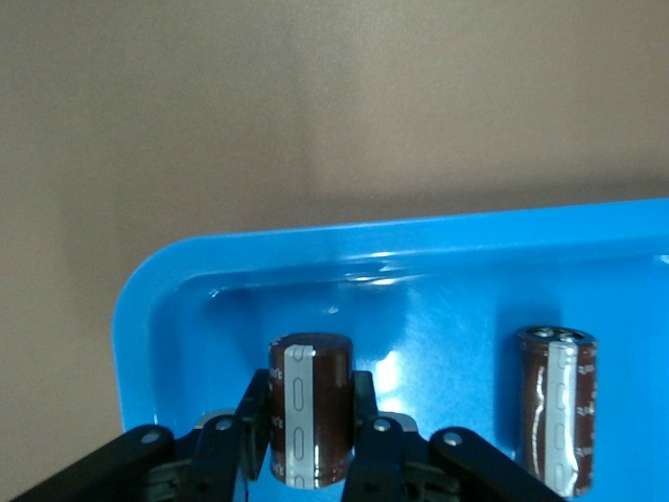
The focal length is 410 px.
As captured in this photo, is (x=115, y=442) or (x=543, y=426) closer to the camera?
(x=115, y=442)

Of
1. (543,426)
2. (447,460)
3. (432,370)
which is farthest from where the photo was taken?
(432,370)

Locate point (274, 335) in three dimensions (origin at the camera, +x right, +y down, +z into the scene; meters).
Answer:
(-0.027, 0.034, 0.173)

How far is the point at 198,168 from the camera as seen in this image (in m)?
0.17

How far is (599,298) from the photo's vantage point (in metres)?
0.18

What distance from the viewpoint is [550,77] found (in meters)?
0.17

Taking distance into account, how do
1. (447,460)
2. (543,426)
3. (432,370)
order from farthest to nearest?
1. (432,370)
2. (543,426)
3. (447,460)

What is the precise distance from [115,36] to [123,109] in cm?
2.9

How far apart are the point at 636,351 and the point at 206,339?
193 mm

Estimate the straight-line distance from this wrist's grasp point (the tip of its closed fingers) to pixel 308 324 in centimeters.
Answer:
3.4

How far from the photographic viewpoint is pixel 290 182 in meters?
0.17

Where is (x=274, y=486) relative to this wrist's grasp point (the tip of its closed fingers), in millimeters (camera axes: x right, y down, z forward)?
(-18, 40, 14)

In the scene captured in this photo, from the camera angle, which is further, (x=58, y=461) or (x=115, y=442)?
(x=58, y=461)

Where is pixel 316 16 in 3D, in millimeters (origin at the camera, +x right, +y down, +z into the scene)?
(-9, -98, 165)

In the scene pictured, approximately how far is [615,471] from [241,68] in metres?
0.25

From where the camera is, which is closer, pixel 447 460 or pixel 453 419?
pixel 447 460

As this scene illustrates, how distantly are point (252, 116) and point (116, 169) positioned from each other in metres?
0.06

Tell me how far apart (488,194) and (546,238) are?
38mm

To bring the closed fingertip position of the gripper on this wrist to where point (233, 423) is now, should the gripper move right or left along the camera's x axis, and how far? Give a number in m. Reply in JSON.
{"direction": "left", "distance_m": 0.020}

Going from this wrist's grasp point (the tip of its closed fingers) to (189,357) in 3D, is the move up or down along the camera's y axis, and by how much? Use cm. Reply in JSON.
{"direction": "up", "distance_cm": 2.1}

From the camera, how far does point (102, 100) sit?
0.536 feet

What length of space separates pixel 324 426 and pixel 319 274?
0.06m

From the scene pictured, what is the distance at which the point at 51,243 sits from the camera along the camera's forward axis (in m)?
0.17

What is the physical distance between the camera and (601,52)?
0.568ft

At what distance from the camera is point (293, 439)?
12.9 centimetres

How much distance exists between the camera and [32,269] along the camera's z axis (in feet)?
0.55

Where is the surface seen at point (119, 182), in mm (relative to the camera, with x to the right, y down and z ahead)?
(-90, -30, 167)
